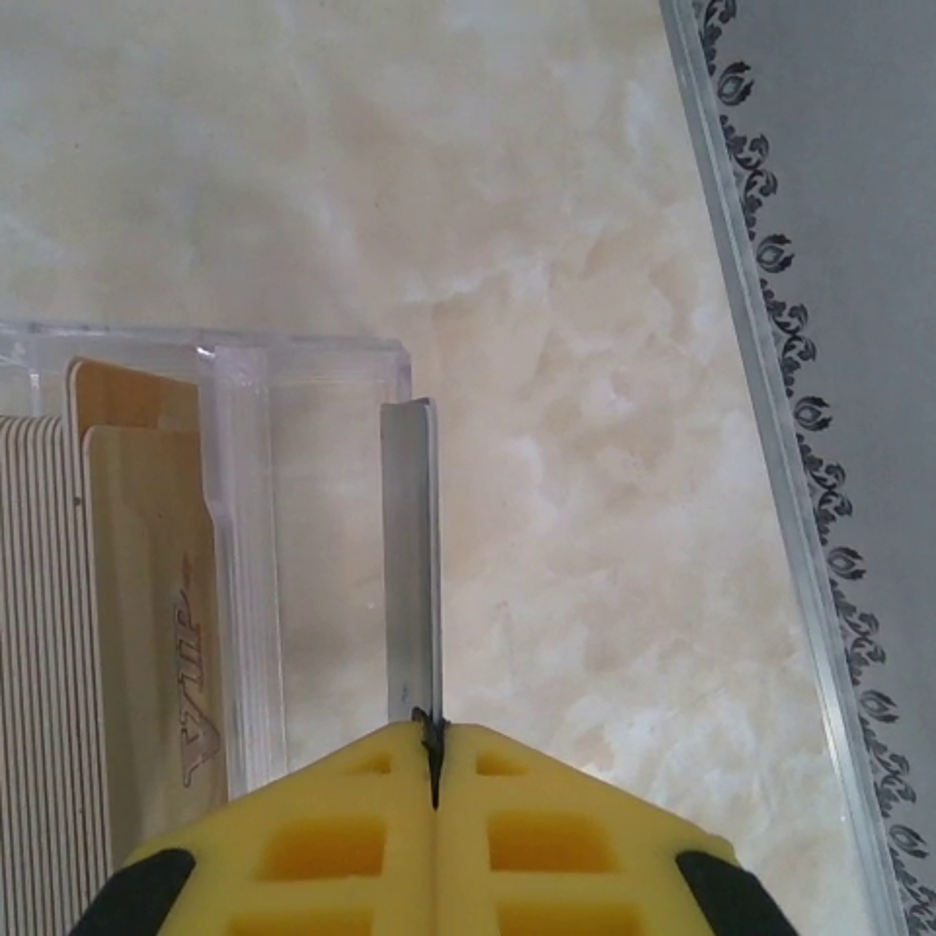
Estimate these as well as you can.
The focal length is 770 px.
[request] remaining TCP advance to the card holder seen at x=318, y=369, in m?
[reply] 0.09
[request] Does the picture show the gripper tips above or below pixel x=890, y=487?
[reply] below
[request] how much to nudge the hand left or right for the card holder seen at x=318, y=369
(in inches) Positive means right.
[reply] -1
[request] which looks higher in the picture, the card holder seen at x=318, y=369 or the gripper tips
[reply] the card holder seen at x=318, y=369
